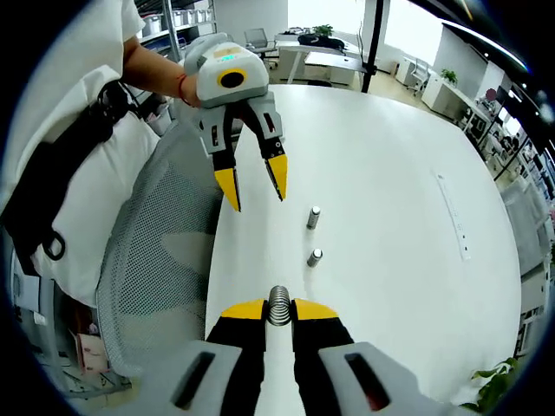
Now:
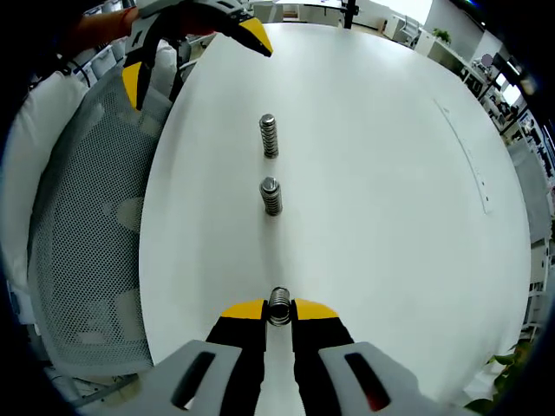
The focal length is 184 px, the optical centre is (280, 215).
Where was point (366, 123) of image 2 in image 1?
[373, 202]
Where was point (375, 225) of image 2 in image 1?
[372, 274]
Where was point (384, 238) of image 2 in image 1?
[377, 282]
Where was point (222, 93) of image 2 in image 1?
hidden
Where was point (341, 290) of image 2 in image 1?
[349, 312]
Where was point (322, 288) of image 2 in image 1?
[338, 310]
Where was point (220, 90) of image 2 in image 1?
hidden
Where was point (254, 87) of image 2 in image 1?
[296, 165]
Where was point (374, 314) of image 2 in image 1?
[369, 328]
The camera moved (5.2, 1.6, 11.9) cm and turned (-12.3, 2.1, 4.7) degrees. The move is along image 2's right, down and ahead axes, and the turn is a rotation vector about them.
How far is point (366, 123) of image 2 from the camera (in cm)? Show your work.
Match in image 1: (373, 202)
Lens distortion: too large to triangulate
Depth by eye: about 22.0 cm
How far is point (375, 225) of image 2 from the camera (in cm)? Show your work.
Match in image 1: (372, 274)
Lens distortion: too large to triangulate
Depth by eye: about 18.0 cm
